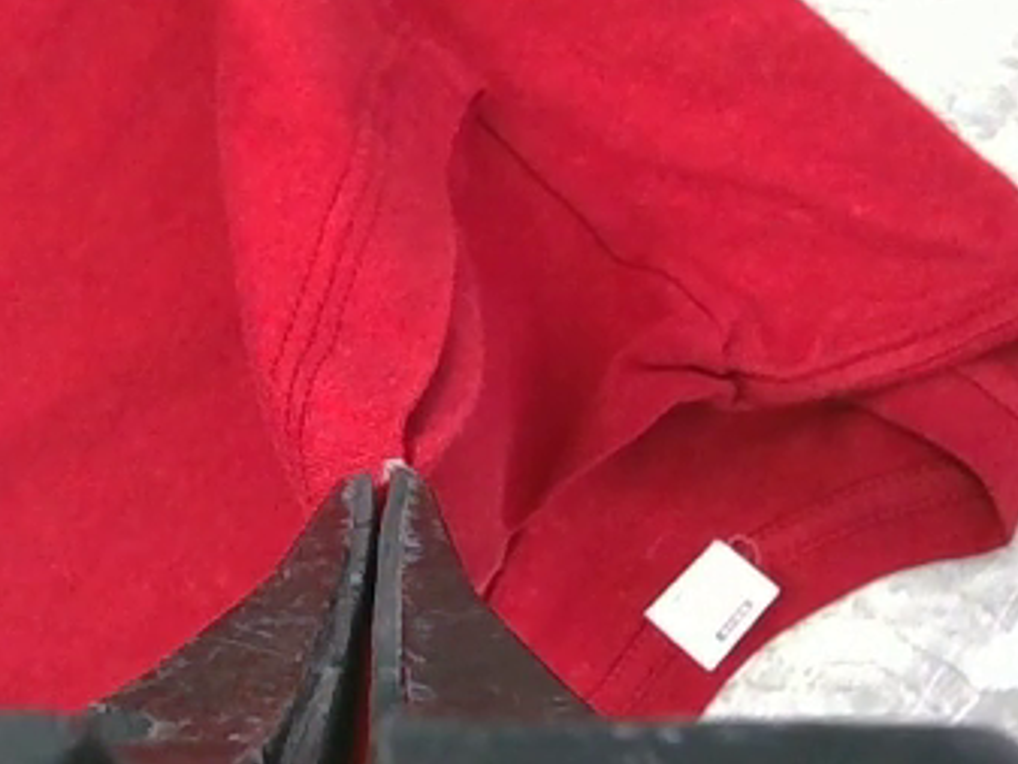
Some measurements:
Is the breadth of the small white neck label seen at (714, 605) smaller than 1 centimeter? Nope.
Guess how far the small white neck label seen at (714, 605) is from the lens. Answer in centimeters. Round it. Approx. 29 centimeters.
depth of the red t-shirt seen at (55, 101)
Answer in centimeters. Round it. Approx. 32 centimeters.
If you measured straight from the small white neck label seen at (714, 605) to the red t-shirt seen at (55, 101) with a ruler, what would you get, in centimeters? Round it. Approx. 22 centimeters.
